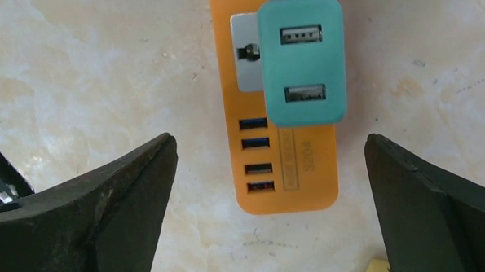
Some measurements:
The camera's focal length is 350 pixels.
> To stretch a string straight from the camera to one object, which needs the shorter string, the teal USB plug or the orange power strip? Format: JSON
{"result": "the teal USB plug"}
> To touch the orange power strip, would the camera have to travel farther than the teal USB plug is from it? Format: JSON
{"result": "yes"}
